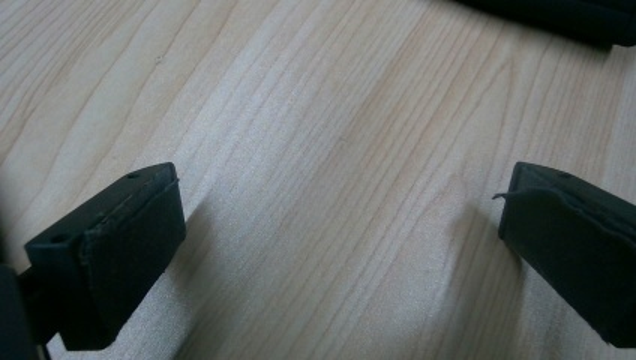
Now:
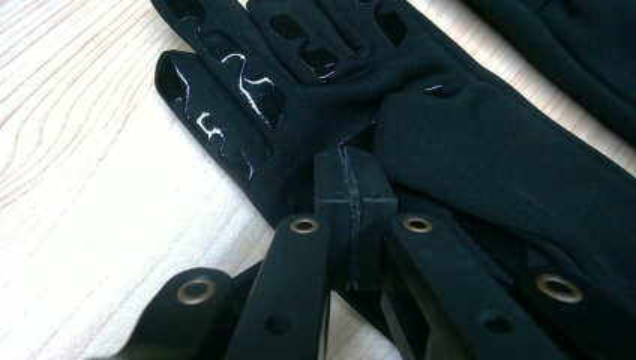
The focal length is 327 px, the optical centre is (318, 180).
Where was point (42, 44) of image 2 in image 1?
out of view
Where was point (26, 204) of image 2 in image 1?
out of view
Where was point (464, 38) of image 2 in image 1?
out of view
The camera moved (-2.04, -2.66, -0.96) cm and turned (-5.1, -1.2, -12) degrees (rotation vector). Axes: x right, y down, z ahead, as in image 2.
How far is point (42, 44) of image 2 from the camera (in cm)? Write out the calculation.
Match in image 1: out of view, so can't triangulate
Depth by eye ≈ 12.6 cm
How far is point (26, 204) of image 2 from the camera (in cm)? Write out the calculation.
Match in image 1: out of view, so can't triangulate
Depth by eye ≈ 10.7 cm
